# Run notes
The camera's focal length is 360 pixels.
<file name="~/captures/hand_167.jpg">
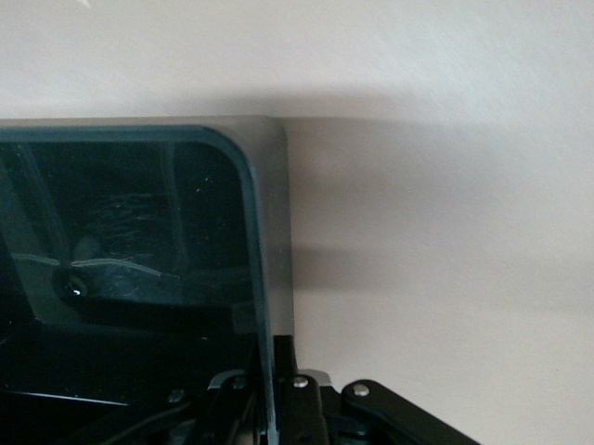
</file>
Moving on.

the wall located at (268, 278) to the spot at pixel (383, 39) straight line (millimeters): 149
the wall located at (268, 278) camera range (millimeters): 119
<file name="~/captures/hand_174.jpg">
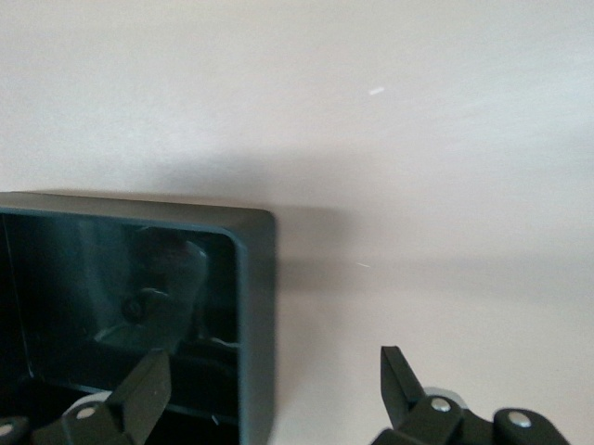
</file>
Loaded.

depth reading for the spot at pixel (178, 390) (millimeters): 347
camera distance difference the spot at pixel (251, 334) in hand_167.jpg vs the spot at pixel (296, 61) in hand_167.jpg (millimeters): 46
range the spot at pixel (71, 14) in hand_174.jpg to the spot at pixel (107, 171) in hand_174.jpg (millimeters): 136
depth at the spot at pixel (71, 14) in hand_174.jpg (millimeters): 310
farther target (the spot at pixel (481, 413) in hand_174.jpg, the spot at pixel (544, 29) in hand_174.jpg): spot at pixel (481, 413) in hand_174.jpg
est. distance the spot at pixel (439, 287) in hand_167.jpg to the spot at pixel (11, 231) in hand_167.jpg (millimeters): 313
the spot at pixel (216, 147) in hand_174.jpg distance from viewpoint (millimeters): 308
